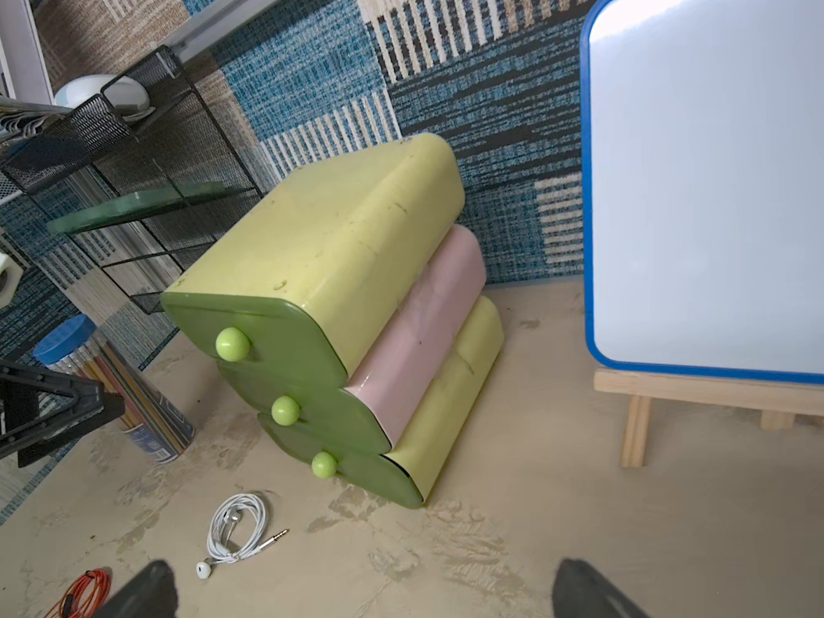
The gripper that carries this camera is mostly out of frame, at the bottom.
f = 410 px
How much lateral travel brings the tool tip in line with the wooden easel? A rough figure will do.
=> Right: 8in
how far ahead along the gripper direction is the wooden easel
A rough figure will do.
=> 6in
